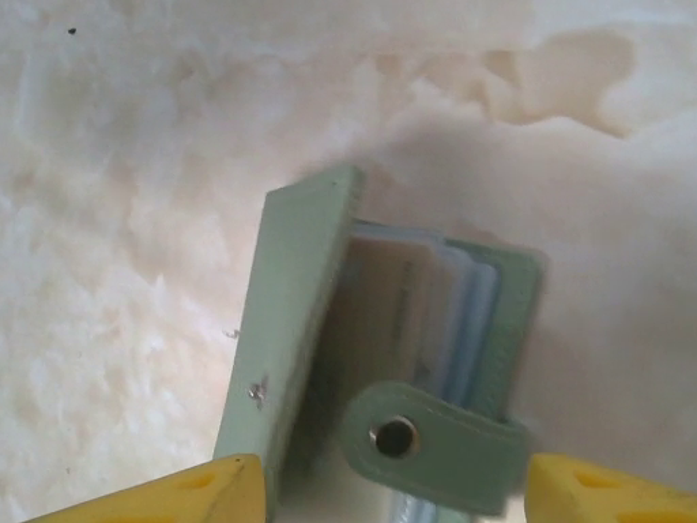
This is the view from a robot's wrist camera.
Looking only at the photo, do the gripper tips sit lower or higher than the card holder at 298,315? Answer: Lower.
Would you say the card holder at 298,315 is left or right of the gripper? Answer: Left.
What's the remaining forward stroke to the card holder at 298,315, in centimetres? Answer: 3.1 cm.
